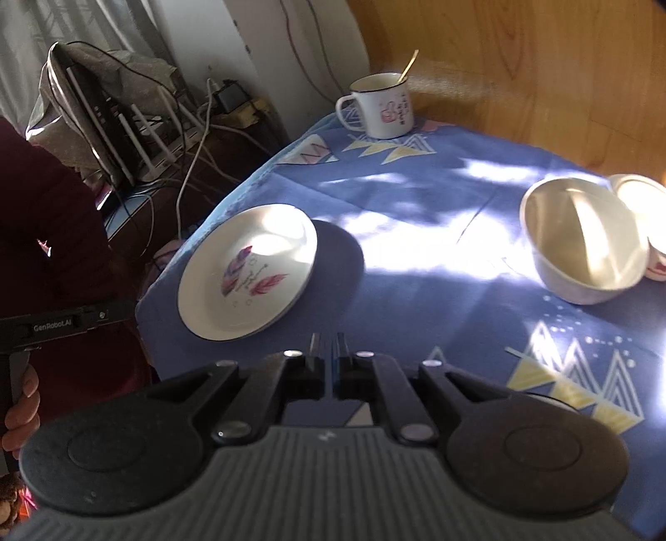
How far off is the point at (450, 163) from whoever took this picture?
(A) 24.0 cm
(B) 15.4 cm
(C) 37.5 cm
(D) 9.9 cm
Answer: C
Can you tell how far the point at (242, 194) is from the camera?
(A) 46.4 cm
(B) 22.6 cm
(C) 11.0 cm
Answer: A
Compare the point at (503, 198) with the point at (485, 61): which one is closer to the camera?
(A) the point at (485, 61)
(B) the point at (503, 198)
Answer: B
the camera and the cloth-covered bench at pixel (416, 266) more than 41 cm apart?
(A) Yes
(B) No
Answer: B
